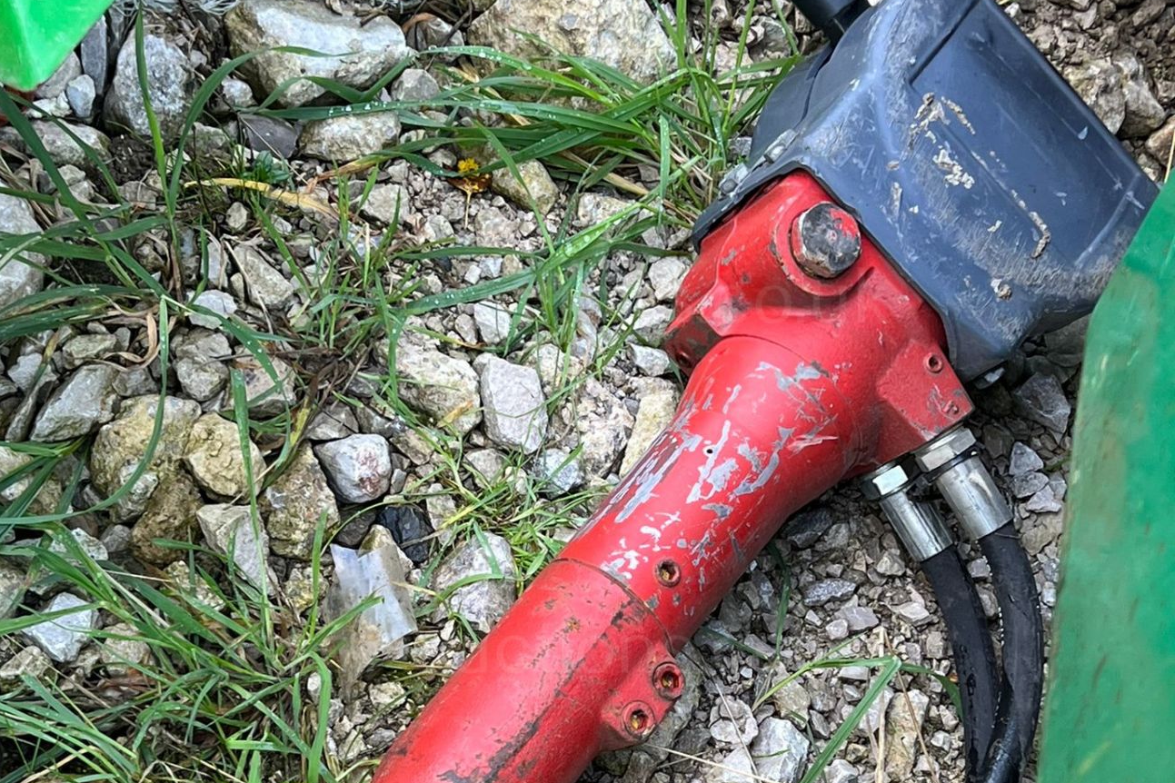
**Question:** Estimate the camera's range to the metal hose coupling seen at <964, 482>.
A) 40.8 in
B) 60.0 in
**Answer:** A

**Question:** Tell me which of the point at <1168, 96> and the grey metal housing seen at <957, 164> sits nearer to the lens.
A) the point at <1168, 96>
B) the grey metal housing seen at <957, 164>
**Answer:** B

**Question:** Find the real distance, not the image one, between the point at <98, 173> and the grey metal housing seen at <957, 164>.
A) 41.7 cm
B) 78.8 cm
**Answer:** A

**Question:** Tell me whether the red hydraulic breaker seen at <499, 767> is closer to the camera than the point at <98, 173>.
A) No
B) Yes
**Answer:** B

